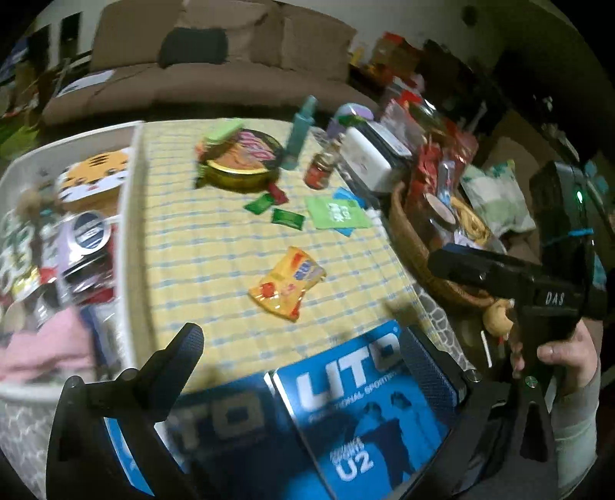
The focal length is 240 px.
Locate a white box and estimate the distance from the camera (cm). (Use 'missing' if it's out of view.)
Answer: column 128, row 246, 19.6 centimeters
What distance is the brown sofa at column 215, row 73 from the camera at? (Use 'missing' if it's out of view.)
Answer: About 81.1 centimeters.
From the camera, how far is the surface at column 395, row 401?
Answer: About 21.0 centimeters.
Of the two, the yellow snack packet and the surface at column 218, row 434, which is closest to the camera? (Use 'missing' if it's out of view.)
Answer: The surface at column 218, row 434.
